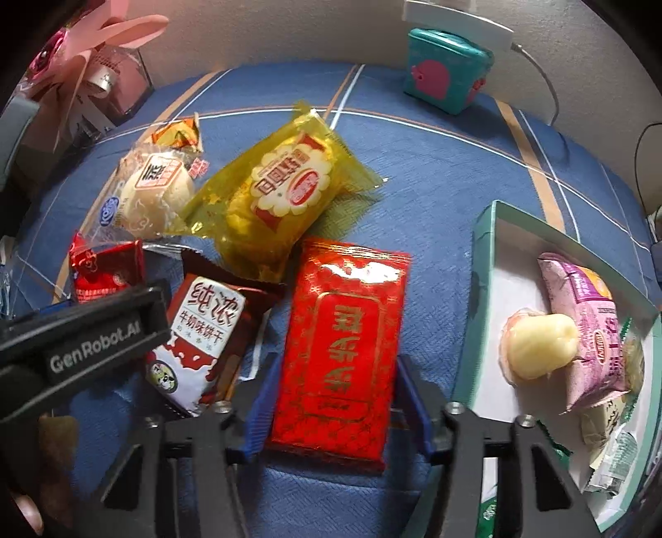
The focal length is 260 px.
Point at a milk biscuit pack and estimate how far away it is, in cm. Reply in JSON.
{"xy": [195, 344], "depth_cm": 10.0}
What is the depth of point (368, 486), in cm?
10.0
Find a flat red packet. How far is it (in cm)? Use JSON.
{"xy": [344, 352], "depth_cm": 11.2}
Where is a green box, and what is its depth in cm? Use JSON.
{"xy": [482, 265], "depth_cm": 11.8}
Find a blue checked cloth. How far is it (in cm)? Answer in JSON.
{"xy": [435, 174], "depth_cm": 16.3}
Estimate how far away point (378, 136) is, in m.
0.18
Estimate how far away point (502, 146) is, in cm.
18.4
